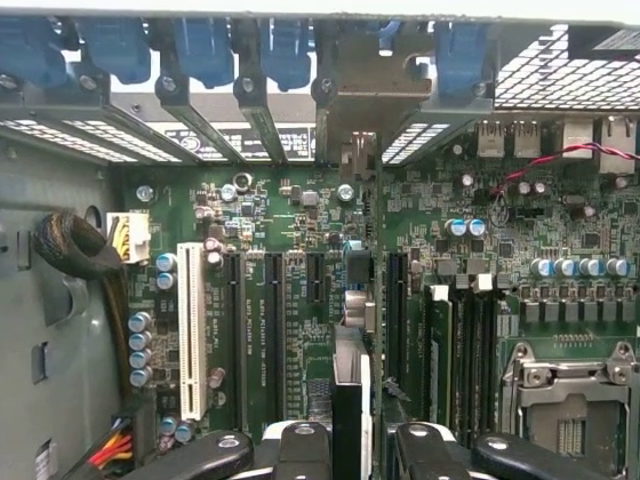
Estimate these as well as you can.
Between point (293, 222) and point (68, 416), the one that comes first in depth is point (68, 416).
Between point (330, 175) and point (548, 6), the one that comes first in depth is point (548, 6).
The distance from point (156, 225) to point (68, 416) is 3.7 inches.
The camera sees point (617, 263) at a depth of 8.8 inches.
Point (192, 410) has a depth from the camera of 8.5 inches.
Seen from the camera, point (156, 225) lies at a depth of 8.9 inches.
